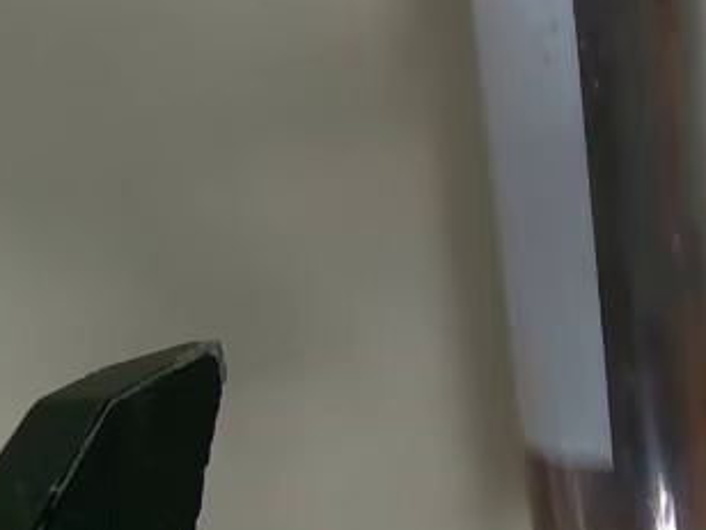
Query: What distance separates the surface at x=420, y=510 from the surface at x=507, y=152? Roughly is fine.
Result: The distance is about 2 inches.
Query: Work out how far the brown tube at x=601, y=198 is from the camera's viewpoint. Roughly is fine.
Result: Around 4 inches.
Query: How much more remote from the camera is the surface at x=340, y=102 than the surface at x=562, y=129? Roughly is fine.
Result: The surface at x=340, y=102 is farther by 1 inch.
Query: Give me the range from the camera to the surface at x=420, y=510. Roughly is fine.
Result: That's 5 inches.
